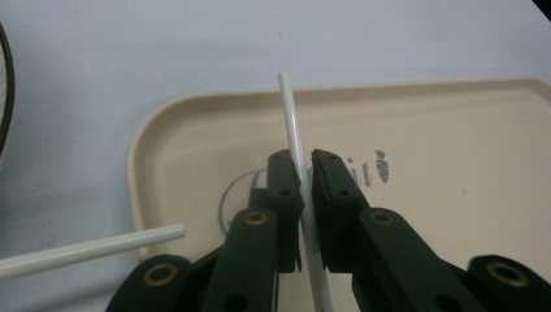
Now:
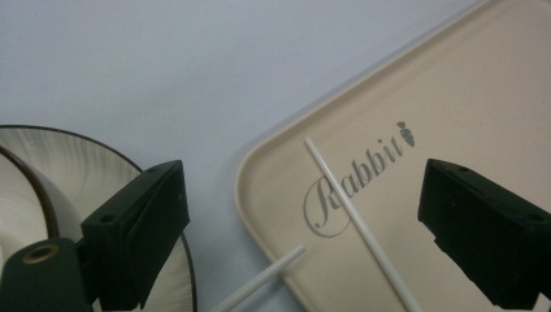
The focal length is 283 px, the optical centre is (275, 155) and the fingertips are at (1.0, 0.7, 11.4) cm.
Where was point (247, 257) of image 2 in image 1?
[112, 224]
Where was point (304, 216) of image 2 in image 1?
[219, 205]
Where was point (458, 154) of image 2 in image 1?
[431, 212]
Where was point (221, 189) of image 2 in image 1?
[126, 129]
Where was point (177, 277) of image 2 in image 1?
out of view
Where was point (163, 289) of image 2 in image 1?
out of view
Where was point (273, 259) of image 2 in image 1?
[139, 229]
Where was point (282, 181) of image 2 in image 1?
[212, 152]
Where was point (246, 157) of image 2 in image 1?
[177, 100]
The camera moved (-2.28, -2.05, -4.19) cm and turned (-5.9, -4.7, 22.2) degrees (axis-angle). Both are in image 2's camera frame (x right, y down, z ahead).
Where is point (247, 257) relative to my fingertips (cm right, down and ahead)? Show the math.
Same point in image 1: (112, 224)
Lens distortion: small
Without the rotation = (112, 224) rotated by (5.9, 4.7, -22.2) degrees = (175, 241)
Shift in x = 175 − 247 = -72 px
Pixels from centre = 175 − 275 = -100 px
Depth = (focal length × move right − pixels from centre × move ahead) / shift = (283 × (-2.28) − (-100) × (-4.19)) / (-72) = (-645.24 − 419) / (-72) = -1064.24 / (-72) = 14.8 cm
Right of the camera = (x − centre x) × depth / focal length = (247 − 275) × 14.8 / 283 = -1.5 cm
Down from the camera = (y − centre y) × depth / focal length = (257 − 155) × 14.8 / 283 = 5.3 cm
Offset = (right, down, depth) − fingertips = (-1.5, 5.3, 14.8) − (1.0, 0.7, 11.4) = (-2.5, 4.6, 3.4) cm
If I closed now, would that point be between the fingertips? no
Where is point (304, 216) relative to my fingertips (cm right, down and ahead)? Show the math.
Same point in image 1: (219, 205)
Lens distortion: small
Without the rotation = (219, 205) rotated by (5.9, 4.7, -22.2) degrees = (260, 188)
Shift in x = 260 − 304 = -44 px
Pixels from centre = 260 − 275 = -15 px
Depth = (focal length × move right − pixels from centre × move ahead) / shift = (283 × (-2.28) − (-15) × (-4.19)) / (-44) = (-645.24 − 62.85) / (-44) = -708.09 / (-44) = 16.1 cm
Right of the camera = (x − centre x) × depth / focal length = (304 − 275) × 16.1 / 283 = 1.6 cm
Down from the camera = (y − centre y) × depth / focal length = (216 − 155) × 16.1 / 283 = 3.5 cm
Offset = (right, down, depth) − fingertips = (1.6, 3.5, 16.1) − (1.0, 0.7, 11.4) = (0.6, 2.8, 4.7) cm
If I closed now, would that point be between the fingertips? no
